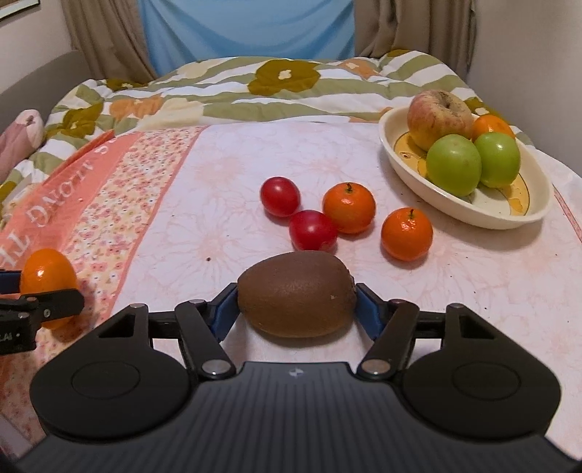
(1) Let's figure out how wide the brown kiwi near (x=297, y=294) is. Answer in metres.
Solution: 0.056
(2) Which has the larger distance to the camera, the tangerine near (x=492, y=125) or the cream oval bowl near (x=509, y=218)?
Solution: tangerine
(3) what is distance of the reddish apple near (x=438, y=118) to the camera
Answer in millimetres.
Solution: 213
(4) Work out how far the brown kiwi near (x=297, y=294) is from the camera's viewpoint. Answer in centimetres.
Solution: 11.7
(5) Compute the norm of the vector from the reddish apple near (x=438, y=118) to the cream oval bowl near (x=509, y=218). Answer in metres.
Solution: 0.113
